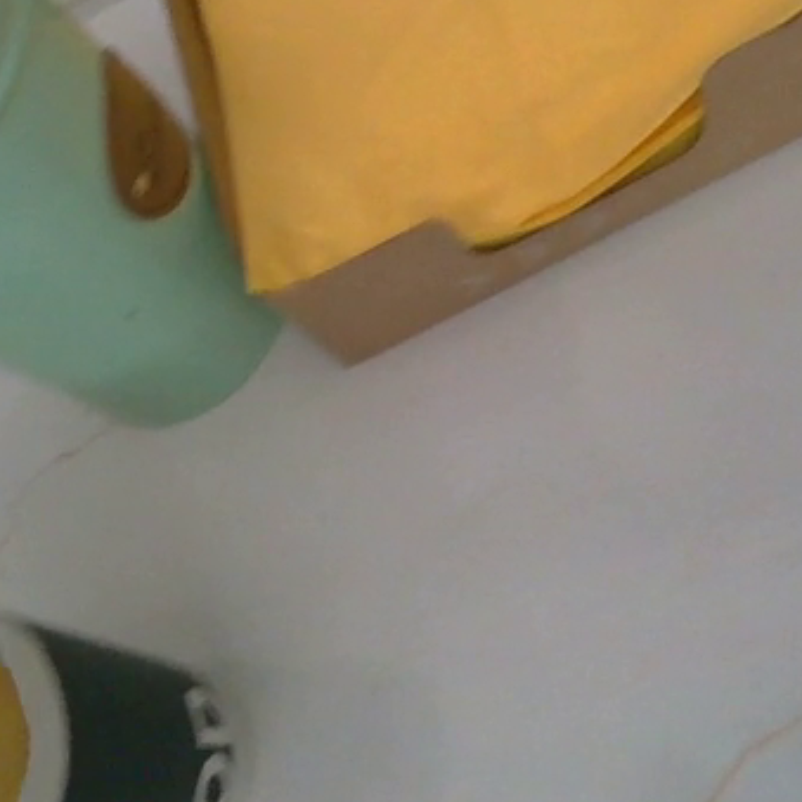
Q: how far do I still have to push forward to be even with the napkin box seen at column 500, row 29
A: approx. 10.2 inches
